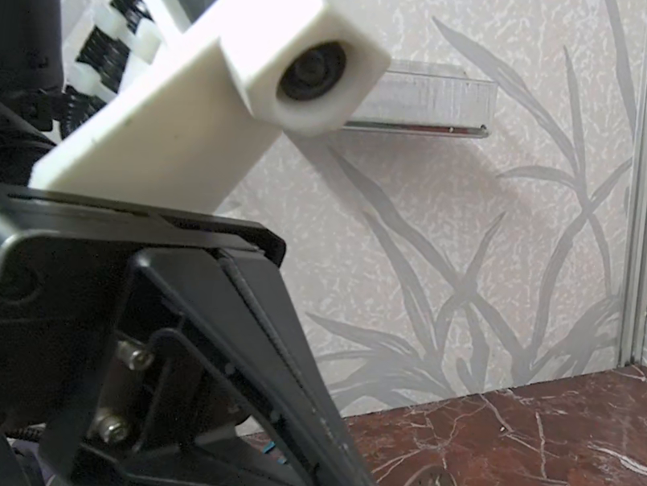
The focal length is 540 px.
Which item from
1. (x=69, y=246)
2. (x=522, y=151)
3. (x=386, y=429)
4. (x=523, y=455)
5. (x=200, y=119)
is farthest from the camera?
(x=522, y=151)

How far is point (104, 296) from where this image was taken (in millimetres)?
145

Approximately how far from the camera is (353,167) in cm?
71.3

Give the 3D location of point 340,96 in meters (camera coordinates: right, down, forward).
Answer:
(0.006, -0.035, 0.153)

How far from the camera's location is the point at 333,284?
734 millimetres

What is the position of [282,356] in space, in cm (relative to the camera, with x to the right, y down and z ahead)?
(-1.0, 2.9, 14.8)

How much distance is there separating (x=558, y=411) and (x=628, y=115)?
1.402 feet

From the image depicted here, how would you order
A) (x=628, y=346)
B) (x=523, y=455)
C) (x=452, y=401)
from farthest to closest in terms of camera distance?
(x=628, y=346) > (x=452, y=401) > (x=523, y=455)

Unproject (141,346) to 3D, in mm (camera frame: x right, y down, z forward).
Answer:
(-42, 25, 146)

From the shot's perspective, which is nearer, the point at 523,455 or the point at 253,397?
the point at 253,397

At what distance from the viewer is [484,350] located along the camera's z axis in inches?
30.61

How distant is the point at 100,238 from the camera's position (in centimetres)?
13.9

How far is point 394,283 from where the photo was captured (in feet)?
2.440

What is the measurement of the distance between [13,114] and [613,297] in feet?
2.682

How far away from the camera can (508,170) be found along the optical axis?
0.741m

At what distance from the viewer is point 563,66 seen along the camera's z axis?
729 millimetres

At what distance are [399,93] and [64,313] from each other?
1.708 ft

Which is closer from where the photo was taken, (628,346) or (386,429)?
(386,429)

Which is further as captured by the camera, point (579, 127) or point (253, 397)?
point (579, 127)

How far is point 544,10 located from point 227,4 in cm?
69.9

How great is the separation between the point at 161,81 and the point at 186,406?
79 millimetres

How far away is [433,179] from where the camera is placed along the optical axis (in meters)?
0.730

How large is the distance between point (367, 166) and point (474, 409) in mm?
321
